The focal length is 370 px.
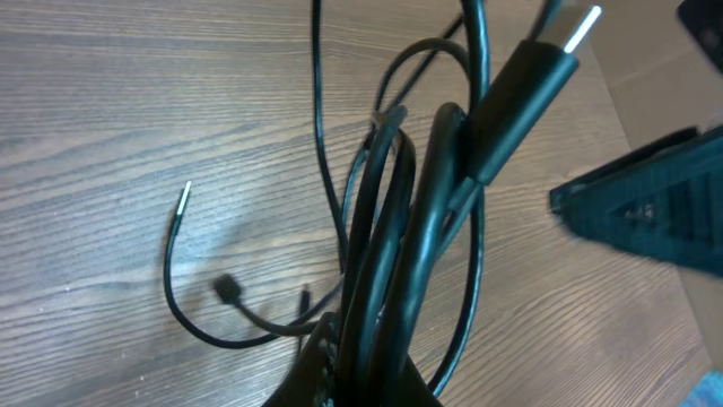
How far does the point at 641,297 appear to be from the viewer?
64.4 centimetres

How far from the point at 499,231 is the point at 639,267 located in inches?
14.26

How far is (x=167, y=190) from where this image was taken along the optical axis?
1.059 ft

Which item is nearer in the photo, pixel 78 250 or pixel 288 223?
pixel 78 250

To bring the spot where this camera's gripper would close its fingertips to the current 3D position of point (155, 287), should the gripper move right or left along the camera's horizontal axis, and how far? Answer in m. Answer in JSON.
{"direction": "left", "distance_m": 0.170}

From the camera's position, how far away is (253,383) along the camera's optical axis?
12.54 inches

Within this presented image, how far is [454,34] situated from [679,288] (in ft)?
2.181

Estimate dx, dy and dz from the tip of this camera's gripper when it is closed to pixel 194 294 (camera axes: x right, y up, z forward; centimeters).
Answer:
(-14.3, -4.3, 21.8)

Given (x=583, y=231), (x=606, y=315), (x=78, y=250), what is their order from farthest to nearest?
(x=606, y=315), (x=78, y=250), (x=583, y=231)

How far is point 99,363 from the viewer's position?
27.2 centimetres

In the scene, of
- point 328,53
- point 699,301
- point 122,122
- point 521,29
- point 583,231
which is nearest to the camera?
point 583,231

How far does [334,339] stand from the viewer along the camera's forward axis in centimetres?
8.0

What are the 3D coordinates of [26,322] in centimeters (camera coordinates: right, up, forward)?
(-23.9, -8.4, 25.8)

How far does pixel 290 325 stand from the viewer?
346 mm

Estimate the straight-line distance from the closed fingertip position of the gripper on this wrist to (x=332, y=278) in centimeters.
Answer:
28.6

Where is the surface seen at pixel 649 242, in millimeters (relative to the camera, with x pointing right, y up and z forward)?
(100, -13, 126)

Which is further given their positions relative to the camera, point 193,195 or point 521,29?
point 521,29

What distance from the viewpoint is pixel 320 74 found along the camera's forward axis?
16.98 inches

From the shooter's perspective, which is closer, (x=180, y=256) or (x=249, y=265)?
(x=180, y=256)

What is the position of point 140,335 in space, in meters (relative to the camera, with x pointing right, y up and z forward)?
(-0.176, -0.103, 0.288)

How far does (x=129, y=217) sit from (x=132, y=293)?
2.45 inches

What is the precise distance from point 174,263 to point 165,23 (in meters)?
0.236

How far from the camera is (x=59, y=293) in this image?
27.0 cm

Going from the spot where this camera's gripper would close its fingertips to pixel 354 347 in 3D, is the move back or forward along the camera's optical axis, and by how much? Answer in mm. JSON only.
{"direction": "back", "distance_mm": 24}

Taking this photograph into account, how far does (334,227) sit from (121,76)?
0.243 m

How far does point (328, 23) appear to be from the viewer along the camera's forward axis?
456mm

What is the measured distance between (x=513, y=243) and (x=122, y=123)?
0.486 metres
